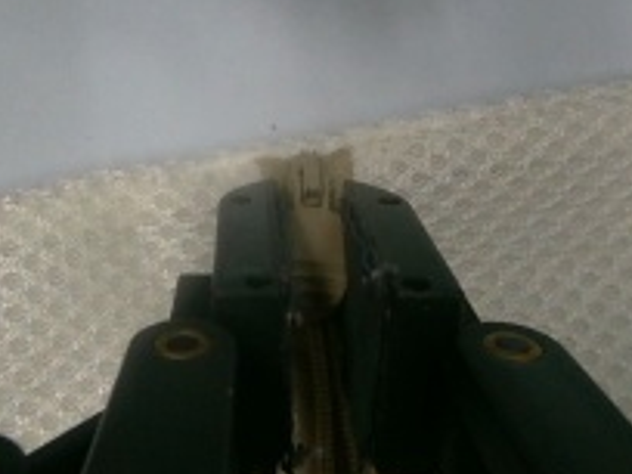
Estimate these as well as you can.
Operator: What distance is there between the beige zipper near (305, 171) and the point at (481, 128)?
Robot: 39 millimeters
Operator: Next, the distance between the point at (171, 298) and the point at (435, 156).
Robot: 53 millimeters
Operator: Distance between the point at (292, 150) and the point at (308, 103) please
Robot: 10 millimeters
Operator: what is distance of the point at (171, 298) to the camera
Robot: 113 millimeters
